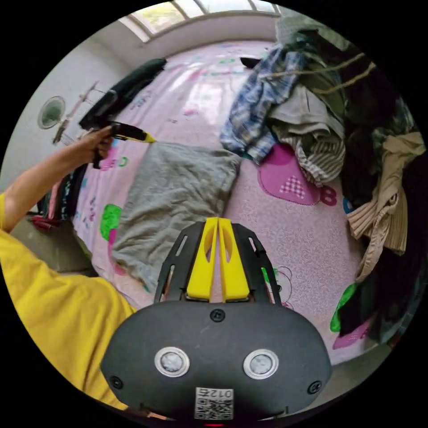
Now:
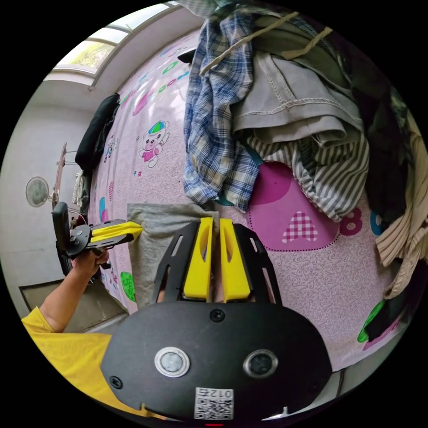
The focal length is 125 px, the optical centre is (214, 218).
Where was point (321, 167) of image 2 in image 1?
[313, 154]
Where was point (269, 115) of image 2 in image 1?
[291, 116]
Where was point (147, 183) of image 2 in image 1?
[180, 130]
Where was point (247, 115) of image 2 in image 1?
[278, 112]
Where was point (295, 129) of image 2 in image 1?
[303, 127]
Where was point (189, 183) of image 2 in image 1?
[224, 134]
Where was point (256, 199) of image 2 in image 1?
[268, 160]
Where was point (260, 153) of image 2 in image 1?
[278, 136]
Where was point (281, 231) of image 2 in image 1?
[280, 184]
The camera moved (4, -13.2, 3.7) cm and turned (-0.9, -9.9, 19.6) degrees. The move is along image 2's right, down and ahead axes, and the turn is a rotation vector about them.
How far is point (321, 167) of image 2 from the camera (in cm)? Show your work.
In image 1: (313, 154)
Lens distortion: too large to triangulate
Estimated depth: about 11.0 cm
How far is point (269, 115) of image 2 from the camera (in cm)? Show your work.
In image 1: (291, 116)
Lens distortion: too large to triangulate
Estimated depth: about 11.4 cm
